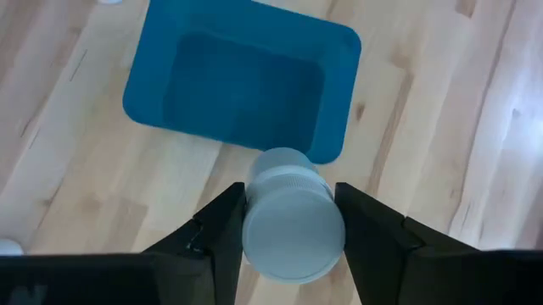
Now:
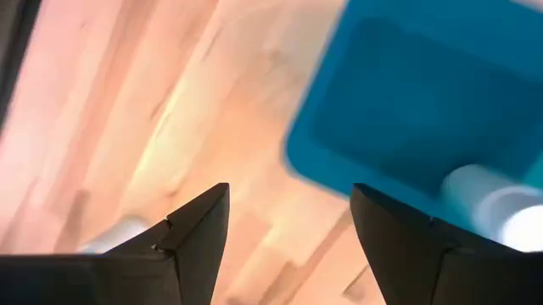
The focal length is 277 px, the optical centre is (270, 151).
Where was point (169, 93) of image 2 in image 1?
[40, 109]
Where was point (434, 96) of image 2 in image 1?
[249, 82]
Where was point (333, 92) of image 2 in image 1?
[180, 89]
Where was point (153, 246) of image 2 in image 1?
on the gripper
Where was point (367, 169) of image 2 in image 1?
[217, 141]
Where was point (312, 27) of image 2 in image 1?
hidden
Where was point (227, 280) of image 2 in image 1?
hidden
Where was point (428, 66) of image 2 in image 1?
[240, 63]
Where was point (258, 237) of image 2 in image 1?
[138, 223]
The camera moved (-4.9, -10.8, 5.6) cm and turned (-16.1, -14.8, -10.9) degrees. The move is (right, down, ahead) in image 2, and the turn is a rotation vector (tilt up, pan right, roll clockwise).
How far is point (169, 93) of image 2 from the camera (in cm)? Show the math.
Match in image 1: (40, 109)
Lens distortion: small
Without the rotation = (40, 109) rotated by (16.1, 14.8, 10.9) degrees = (143, 2)
Disparity in y = 2 - 93 = -91 px
Pixels from centre = 2 - 151 = -149 px
Depth = (focal length * move down - pixels from centre * move ahead) / disparity = (277 * (-10.8) - (-149) * 5.6) / (-91) = (-2991.6 - (-834.4)) / (-91) = -2157.2 / (-91) = 23.7 cm
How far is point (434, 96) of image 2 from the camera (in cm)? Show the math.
Match in image 1: (249, 82)
Lens distortion: small
Without the rotation = (249, 82) rotated by (16.1, 14.8, 10.9) degrees = (347, -8)
Disparity in y = -8 - 96 = -104 px
Pixels from centre = -8 - 151 = -159 px
Depth = (focal length * move down - pixels from centre * move ahead) / disparity = (277 * (-10.8) - (-159) * 5.6) / (-104) = (-2991.6 - (-890.4)) / (-104) = -2101.2 / (-104) = 20.2 cm
